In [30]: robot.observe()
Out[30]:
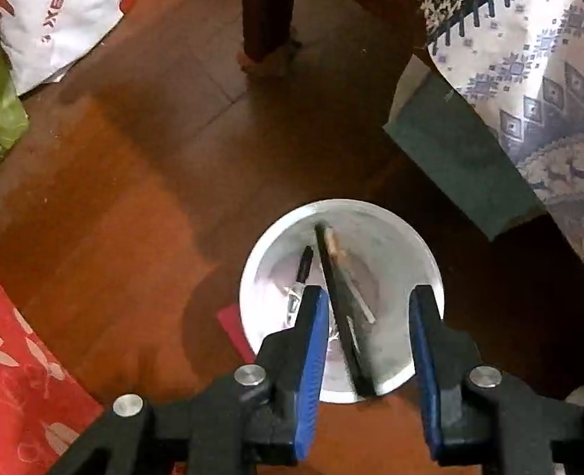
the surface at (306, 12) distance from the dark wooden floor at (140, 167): 36.6 centimeters
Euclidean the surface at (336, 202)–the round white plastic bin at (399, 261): 9.7 centimeters
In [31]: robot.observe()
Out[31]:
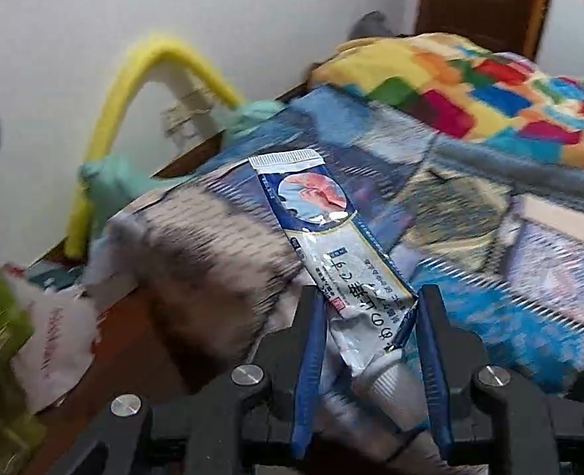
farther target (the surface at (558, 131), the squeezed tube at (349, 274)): The surface at (558, 131)
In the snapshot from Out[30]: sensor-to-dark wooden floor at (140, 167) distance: 55.3 centimeters
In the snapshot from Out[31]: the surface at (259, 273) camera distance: 45.8 centimeters
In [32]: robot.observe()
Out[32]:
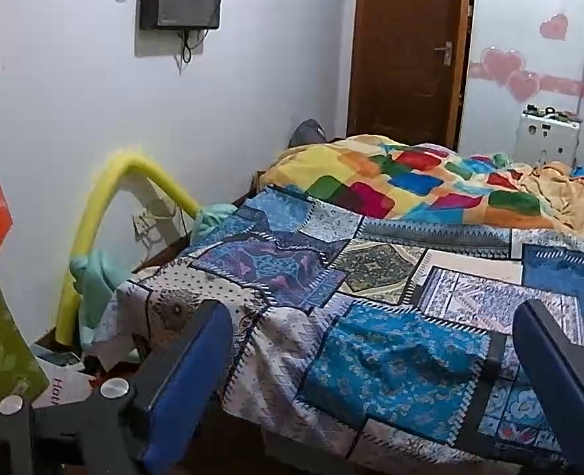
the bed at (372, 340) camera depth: 62.4 centimeters
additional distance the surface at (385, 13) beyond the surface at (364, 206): 169.5 centimeters
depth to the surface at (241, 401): 61.2 centimeters
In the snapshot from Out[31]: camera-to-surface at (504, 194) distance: 61.3 centimeters
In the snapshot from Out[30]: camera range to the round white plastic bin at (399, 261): 40.2 centimeters
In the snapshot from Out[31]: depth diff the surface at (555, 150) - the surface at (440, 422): 58.3 centimeters
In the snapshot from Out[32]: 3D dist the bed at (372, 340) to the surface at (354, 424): 13.9 centimeters
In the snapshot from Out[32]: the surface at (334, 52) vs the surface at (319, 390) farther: The surface at (334, 52)
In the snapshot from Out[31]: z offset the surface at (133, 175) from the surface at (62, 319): 14.3 centimeters
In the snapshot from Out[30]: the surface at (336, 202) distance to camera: 36.2 centimeters
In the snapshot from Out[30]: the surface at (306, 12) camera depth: 60.8 centimeters
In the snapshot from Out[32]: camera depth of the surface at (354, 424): 57.4 centimeters
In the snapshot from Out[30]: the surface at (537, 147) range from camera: 22.2 centimeters
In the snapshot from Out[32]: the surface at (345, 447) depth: 58.3 centimeters
